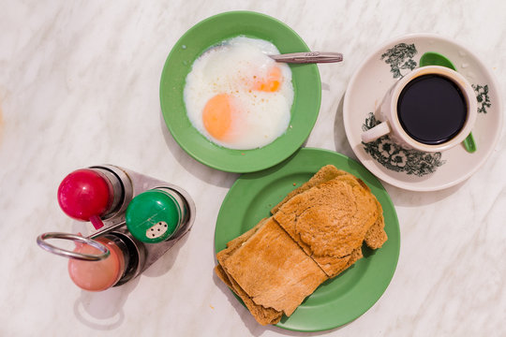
Prompt: The white ceramic dish width? A rough figure will do.
Response: about 147mm

Prompt: How far back from the lens is the soft boiled egg at (239, 94)? A rough figure will do.
Response: about 426mm

Prompt: In this image, is the white coffee cup narrower than 100mm? Write 1 for yes and 0 for no.
Response: 1

Prompt: What width must the gripper clear to close on the soft boiled egg at (239, 94)? A rough figure will do.
Response: about 104mm

Prompt: Would you mind estimating how wide the green plate with eggs at (215, 37) is? A rough figure will do.
Response: about 150mm

Prompt: How long is it, the white coffee cup? A rough figure will do.
Response: about 102mm

Prompt: Please identify which of the white coffee cup and the green plate with toast at (333, 290) is nearest the camera.
Response: the white coffee cup

Prompt: Grasp planning: width of the green plate with toast at (333, 290)? A rough figure will do.
Response: about 175mm

